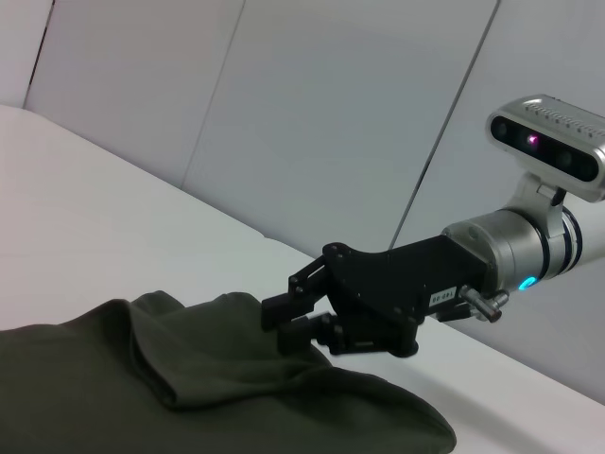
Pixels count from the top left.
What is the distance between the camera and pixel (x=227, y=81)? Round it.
38 in.
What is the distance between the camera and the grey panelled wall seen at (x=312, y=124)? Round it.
35 in.
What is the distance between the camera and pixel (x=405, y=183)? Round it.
33 in.
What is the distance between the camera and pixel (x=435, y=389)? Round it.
22 in.
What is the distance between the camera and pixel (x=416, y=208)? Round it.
33 in.
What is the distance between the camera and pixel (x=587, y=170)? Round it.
14 in.
